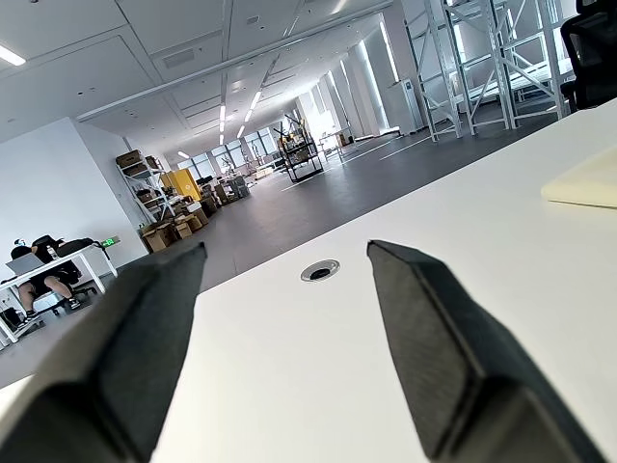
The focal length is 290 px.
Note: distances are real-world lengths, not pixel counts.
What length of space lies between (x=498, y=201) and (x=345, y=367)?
1.309 feet

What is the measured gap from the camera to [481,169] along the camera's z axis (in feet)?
2.129

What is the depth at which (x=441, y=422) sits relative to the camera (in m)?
0.063

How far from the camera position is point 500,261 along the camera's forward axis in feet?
1.043

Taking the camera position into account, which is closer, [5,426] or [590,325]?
[5,426]

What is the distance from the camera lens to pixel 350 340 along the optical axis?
28.8cm

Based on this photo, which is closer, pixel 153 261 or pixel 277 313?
pixel 153 261

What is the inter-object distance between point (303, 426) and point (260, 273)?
38.9 cm

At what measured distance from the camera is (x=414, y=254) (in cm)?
7.9

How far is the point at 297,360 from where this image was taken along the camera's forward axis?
0.953 ft

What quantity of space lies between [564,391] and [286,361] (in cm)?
21.5

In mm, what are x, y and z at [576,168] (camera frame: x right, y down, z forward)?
(388, -107, 416)

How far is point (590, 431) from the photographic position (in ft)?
0.461

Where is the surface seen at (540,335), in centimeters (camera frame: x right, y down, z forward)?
(16.9, 6.6, 21.1)

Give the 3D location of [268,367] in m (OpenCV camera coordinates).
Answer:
(-0.038, 0.127, 0.296)

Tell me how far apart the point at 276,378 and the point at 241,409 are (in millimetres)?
39

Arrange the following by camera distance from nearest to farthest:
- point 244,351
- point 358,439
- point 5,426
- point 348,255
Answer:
point 5,426 → point 358,439 → point 244,351 → point 348,255

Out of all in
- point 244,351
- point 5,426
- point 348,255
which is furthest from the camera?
point 348,255

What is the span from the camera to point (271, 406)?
9.70 inches

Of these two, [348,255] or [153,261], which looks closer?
[153,261]

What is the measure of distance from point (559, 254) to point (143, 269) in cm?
36.7

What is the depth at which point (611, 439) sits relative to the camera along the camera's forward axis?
0.135m

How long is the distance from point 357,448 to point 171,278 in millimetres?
176
